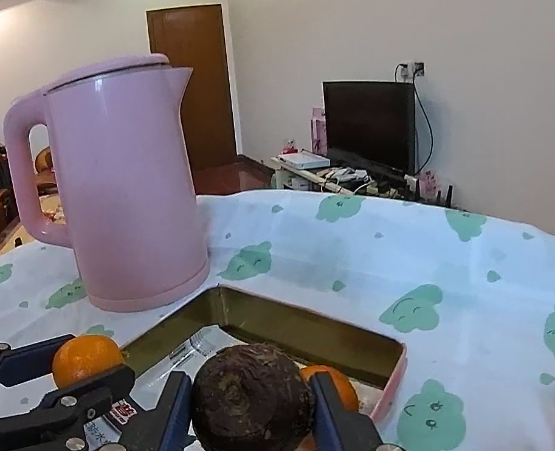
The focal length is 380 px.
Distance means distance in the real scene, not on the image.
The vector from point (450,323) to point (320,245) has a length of 14.9 centimetres.
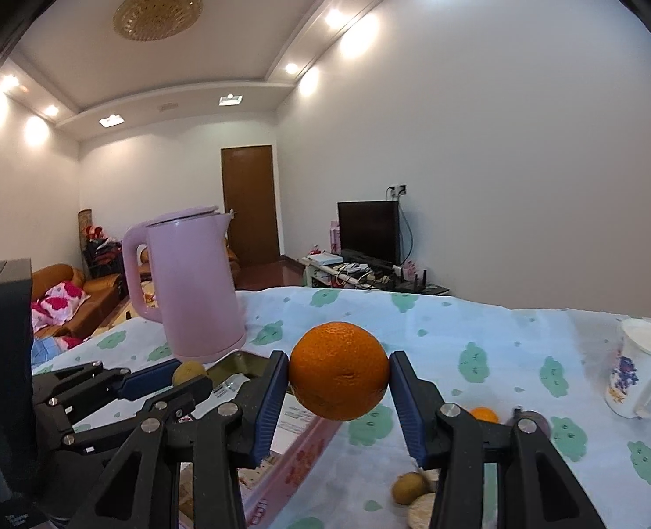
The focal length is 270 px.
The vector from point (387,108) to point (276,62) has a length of 191.1 centimetres.
